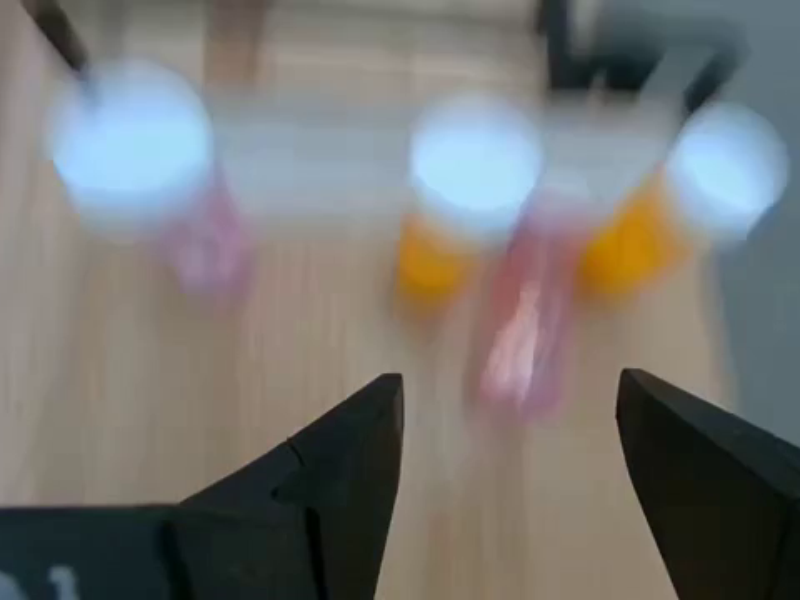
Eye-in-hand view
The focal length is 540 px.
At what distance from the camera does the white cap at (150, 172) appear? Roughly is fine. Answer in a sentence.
Seen from the camera, the white cap at (150, 172) lies at a depth of 14 centimeters.
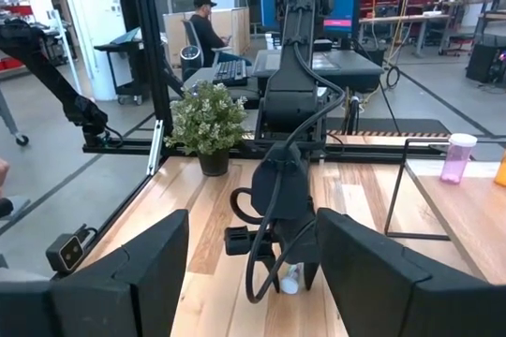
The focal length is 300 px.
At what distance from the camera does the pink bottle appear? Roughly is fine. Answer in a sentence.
Seen from the camera, the pink bottle lies at a depth of 37 centimeters.
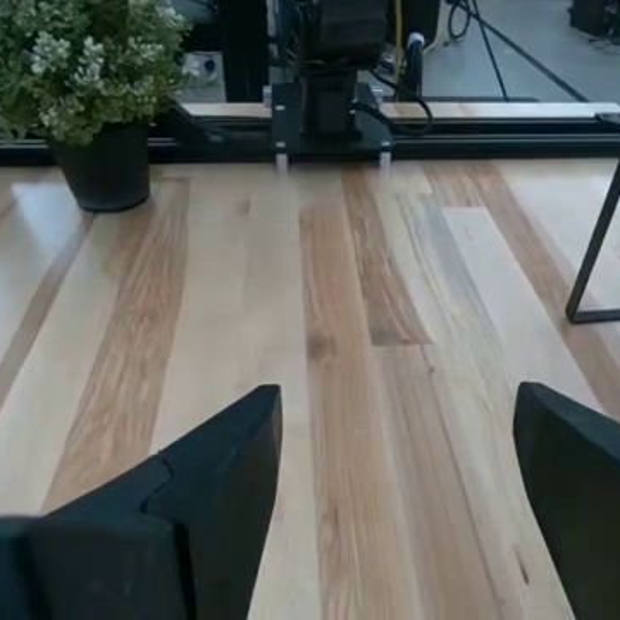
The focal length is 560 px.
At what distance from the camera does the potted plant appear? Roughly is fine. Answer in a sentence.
Seen from the camera, the potted plant lies at a depth of 38 centimeters.
